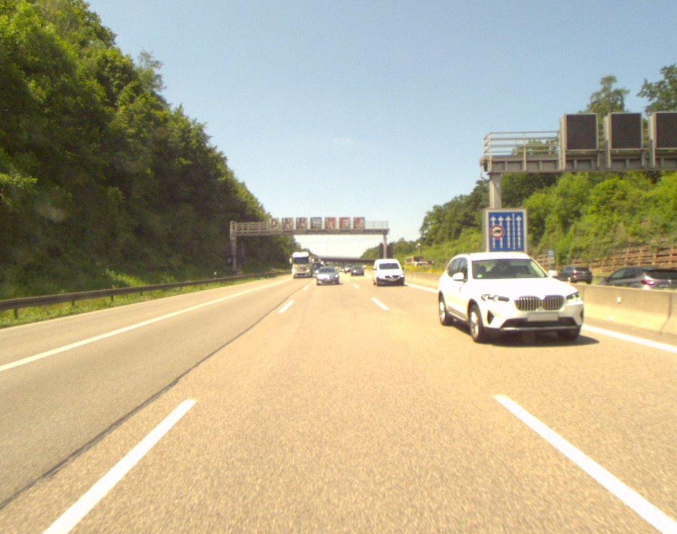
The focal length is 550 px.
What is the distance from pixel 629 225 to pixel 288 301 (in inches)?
1784

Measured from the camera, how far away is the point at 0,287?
23.9 m

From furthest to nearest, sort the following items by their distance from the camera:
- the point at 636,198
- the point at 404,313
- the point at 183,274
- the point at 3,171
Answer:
the point at 636,198 → the point at 183,274 → the point at 3,171 → the point at 404,313

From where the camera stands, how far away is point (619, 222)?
58.8 m

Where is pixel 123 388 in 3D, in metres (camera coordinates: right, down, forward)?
(-3.10, 1.73, 7.83)

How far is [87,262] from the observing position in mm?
33981

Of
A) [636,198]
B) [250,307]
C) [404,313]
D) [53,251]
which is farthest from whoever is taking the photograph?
[636,198]

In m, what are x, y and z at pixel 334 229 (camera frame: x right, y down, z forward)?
(-0.77, -4.84, 71.60)

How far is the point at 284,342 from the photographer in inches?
463

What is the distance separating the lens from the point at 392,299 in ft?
78.7

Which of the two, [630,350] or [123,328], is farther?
[123,328]

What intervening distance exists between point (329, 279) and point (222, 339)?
2996 centimetres

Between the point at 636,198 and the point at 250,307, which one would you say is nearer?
the point at 250,307

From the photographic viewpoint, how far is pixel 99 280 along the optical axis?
3301 centimetres

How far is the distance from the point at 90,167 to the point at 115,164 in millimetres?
7214

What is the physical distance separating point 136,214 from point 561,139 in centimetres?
4007

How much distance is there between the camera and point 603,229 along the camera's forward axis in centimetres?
6185

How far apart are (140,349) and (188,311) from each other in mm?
9102

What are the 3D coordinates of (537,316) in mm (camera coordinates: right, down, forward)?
(3856, 967, 10954)

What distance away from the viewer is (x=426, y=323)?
1436cm

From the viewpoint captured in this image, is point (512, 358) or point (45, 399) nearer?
point (45, 399)

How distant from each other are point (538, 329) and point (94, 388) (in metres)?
8.39

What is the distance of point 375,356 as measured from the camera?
31.9 ft
